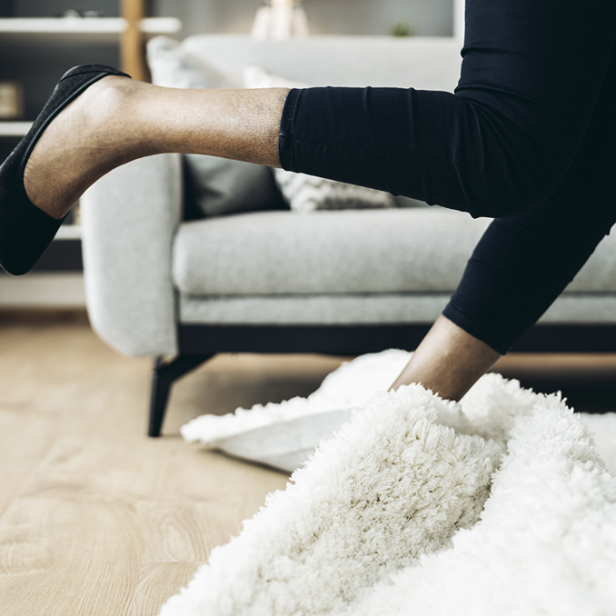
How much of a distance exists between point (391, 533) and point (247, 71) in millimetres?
1244

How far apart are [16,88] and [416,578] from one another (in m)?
2.45

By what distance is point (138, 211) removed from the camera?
1.13m

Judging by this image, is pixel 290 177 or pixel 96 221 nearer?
pixel 96 221

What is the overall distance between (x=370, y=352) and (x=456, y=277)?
22 cm

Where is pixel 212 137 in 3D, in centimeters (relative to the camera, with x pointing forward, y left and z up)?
(58, 9, 16)

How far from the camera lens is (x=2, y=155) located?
2598 mm

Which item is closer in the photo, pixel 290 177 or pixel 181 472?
pixel 181 472

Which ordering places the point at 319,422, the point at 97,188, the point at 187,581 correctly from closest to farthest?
the point at 187,581 → the point at 319,422 → the point at 97,188

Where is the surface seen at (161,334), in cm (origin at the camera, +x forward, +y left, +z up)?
(115, 27, -5)

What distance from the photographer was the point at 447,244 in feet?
3.76

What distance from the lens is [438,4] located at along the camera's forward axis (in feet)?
9.11

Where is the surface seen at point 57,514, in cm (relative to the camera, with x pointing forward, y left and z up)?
(83, 33, -27)

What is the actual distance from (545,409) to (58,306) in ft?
7.57

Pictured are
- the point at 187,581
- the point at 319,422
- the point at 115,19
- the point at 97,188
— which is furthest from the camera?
the point at 115,19

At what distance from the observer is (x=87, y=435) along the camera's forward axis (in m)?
1.15

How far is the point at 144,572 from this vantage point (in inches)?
27.0

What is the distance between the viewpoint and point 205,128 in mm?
575

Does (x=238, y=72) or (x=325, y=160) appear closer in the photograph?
(x=325, y=160)

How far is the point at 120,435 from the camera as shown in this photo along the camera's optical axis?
1151 mm

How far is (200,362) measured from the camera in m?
1.22

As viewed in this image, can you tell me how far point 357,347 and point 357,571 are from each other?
637 millimetres

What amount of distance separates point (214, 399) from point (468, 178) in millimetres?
949
